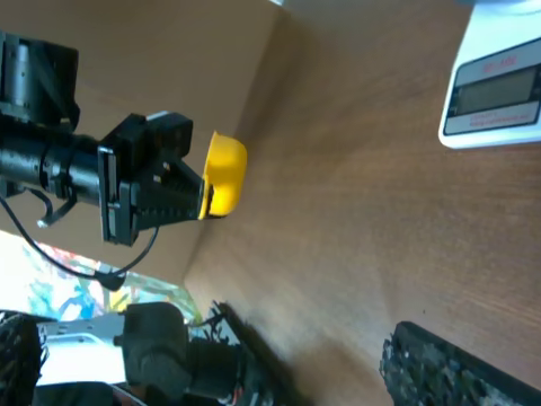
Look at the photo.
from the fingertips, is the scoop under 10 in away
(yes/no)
yes
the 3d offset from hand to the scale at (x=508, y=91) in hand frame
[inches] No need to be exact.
7 in right, 2 in up and 7 in forward, gripper frame.
